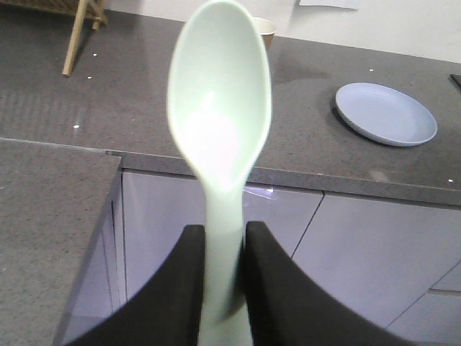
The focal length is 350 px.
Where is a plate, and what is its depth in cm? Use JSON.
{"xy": [379, 112], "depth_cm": 83.5}
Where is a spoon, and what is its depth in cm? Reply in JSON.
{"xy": [218, 99], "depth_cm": 14.4}
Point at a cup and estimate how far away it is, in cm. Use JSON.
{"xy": [268, 32], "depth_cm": 80.2}
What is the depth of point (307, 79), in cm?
91.1
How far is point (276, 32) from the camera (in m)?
1.077
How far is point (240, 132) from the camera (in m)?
0.139
